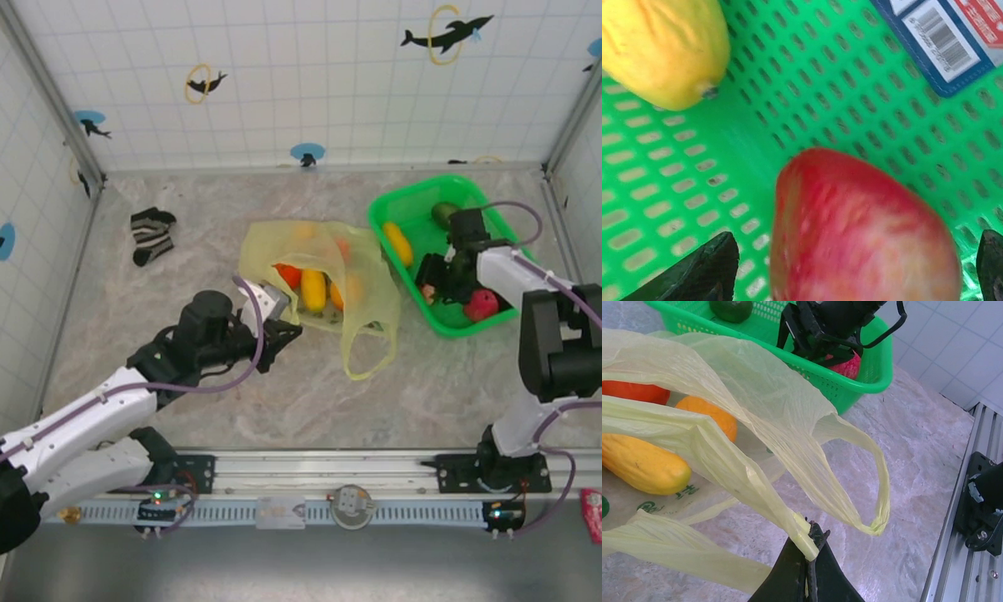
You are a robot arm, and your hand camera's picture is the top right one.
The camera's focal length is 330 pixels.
Q: Tell me the sideways distance I'd have to cover to line up with the yellow fruit at <648, 9>. Reply in plain English.
A: The left/right gap between the gripper fingers and the yellow fruit at <648, 9> measures 6.2cm left.
Q: What would it take, sideways and vertically, for the arm to point at the blue label at <945, 4>? Reply in plain English.
A: For the TCP to aim directly at the blue label at <945, 4>, the required in-plane correction is 2.8cm right and 6.2cm up.
Q: What tool-frame translation puts the tip on the red fruit at <860, 247>? Reply in plain English.
A: Using the gripper's own axes, the move from the fingertips to the red fruit at <860, 247> is 0.1cm right, 0.2cm up and 0.1cm back.
